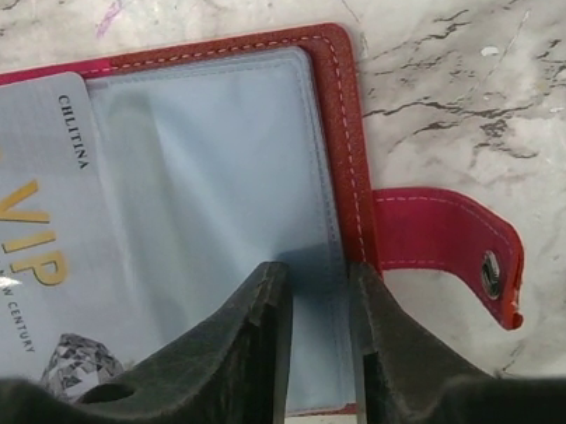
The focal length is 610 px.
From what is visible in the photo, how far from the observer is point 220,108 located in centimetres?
14.4

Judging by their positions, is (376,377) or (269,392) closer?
(376,377)

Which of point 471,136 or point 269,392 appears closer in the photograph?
point 269,392

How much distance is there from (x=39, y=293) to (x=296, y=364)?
0.223ft

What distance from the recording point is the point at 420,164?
0.476 ft

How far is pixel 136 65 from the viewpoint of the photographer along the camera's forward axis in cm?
14.9

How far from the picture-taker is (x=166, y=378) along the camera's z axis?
8.0 centimetres

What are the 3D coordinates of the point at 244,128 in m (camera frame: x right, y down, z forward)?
(-0.009, -0.020, 0.145)

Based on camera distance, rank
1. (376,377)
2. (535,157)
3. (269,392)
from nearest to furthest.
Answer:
(376,377), (269,392), (535,157)

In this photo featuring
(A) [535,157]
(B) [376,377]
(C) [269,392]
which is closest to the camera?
(B) [376,377]

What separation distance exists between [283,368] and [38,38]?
3.92 inches

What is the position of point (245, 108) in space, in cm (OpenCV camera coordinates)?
(-0.8, -2.4, 14.3)

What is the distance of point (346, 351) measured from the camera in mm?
162

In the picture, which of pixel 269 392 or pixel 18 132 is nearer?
pixel 269 392

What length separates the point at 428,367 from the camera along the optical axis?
8.1 cm

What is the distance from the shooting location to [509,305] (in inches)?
5.74

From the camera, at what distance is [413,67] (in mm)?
138

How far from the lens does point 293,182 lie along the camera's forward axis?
14.7 centimetres

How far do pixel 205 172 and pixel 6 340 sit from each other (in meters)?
0.068

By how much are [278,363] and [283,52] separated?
0.069 metres

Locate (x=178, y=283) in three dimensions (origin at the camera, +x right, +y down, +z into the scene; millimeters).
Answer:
(-26, 18, 160)

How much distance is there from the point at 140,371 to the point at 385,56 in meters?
0.089
